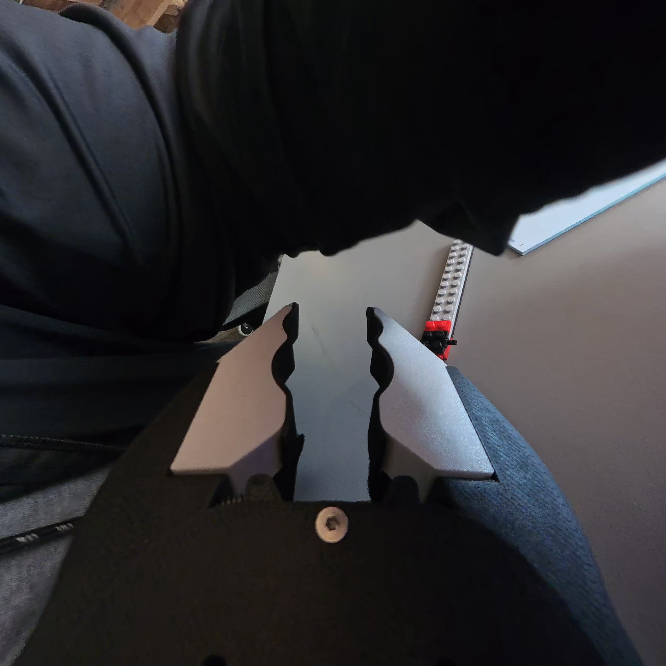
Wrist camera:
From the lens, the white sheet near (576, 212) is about 191 millimeters away.
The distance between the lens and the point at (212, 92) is 108 millimeters.
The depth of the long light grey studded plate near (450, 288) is 205 millimeters.
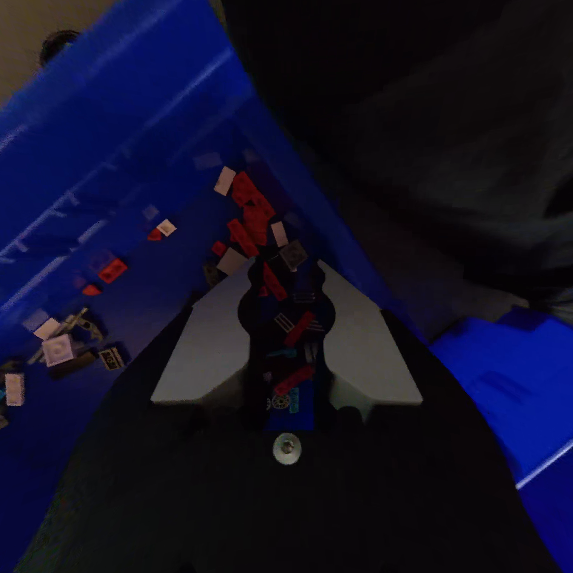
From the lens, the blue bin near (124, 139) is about 74 millimeters away.
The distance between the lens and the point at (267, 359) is 182 millimeters.
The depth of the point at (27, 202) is 68 millimeters.
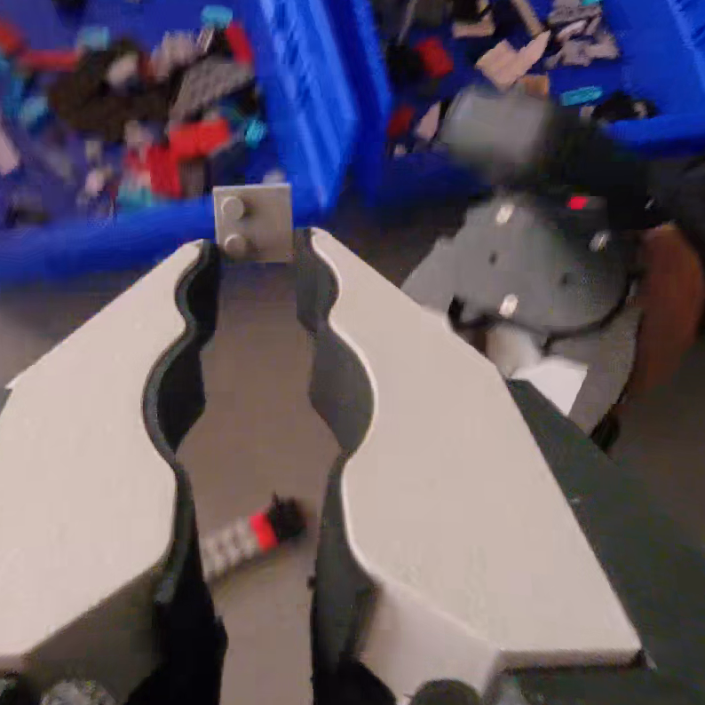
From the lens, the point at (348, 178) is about 407 millimeters away.
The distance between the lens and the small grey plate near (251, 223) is 147 millimeters.
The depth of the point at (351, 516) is 78 millimeters.
